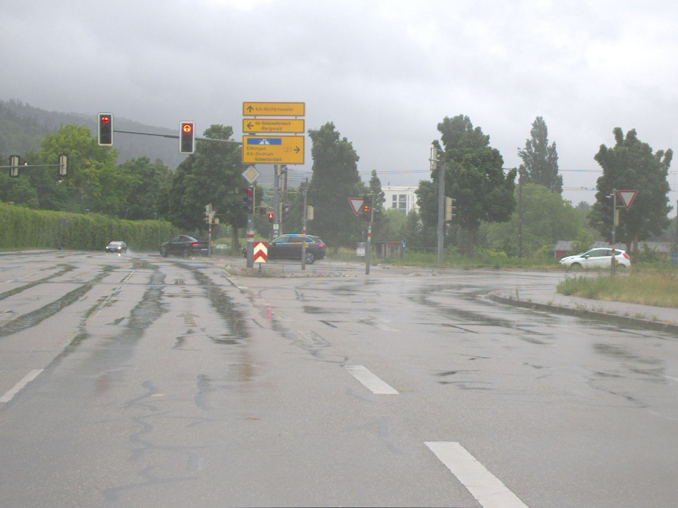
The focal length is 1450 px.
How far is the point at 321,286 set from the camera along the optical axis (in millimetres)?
60456

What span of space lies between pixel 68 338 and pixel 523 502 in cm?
1275

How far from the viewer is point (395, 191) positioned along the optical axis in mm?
60119

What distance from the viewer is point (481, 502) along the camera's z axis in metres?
8.29

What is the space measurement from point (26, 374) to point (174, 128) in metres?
45.2

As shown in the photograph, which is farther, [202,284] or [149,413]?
[202,284]

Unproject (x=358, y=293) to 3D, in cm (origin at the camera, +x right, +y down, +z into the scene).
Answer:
(81, 164, 6030)

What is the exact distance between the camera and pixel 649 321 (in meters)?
27.5

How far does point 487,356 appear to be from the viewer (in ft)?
60.8

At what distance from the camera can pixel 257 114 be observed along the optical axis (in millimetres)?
60201

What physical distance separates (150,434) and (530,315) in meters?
26.5

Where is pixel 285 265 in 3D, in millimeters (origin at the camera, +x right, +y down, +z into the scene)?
(-1959, 419, 53156)

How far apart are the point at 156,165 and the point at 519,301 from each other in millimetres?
25545

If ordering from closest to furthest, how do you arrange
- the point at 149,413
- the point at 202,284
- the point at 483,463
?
the point at 483,463
the point at 149,413
the point at 202,284

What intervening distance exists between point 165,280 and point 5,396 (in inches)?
1836

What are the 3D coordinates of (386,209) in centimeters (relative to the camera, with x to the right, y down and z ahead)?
(195, -183, 6003)

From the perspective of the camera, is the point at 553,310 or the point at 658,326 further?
the point at 553,310

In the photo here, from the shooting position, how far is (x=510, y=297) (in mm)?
39769

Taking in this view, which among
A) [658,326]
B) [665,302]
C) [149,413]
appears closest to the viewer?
[149,413]

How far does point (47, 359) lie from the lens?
17.1m

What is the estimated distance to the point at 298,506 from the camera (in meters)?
8.13

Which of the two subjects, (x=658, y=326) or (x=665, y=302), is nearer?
(x=658, y=326)

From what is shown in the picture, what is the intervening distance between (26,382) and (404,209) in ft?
152
